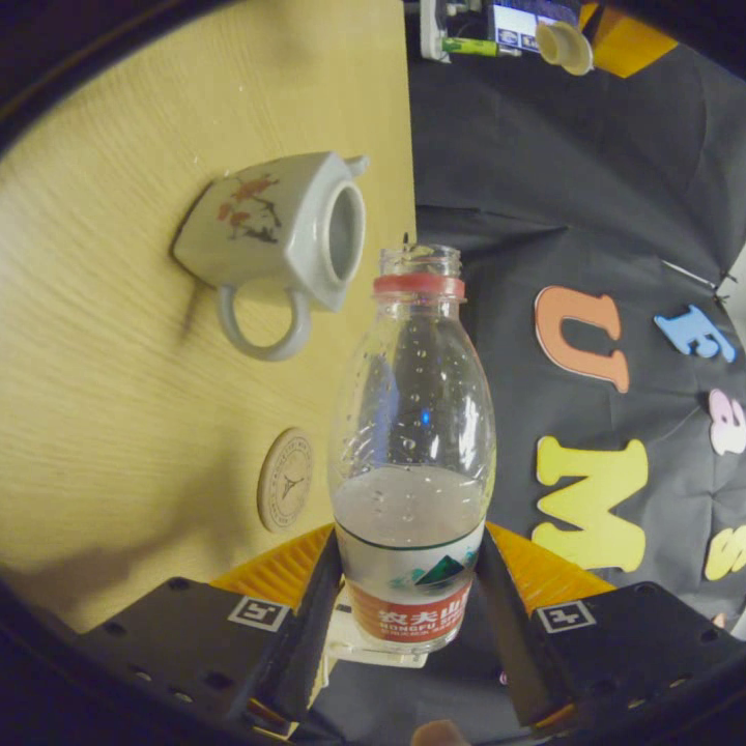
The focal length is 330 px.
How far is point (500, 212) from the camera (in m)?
0.938
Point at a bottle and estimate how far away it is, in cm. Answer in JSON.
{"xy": [414, 418], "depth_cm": 9.7}
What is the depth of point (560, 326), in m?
0.789
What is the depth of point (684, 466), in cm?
63.7
